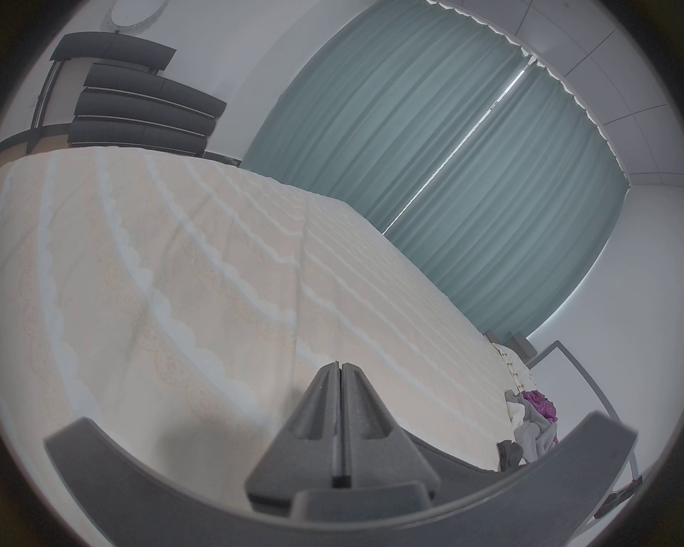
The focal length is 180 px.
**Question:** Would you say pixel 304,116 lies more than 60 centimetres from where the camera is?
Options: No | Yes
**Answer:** Yes

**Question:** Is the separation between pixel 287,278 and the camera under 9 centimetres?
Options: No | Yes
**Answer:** No

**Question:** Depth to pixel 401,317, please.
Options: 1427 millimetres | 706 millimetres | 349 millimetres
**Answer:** 349 millimetres

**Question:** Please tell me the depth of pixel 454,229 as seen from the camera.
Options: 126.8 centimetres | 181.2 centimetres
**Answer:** 126.8 centimetres

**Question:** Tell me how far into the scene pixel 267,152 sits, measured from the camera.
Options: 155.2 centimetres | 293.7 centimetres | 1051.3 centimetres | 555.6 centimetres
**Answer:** 155.2 centimetres

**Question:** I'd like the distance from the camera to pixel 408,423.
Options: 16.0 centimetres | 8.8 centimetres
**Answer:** 16.0 centimetres

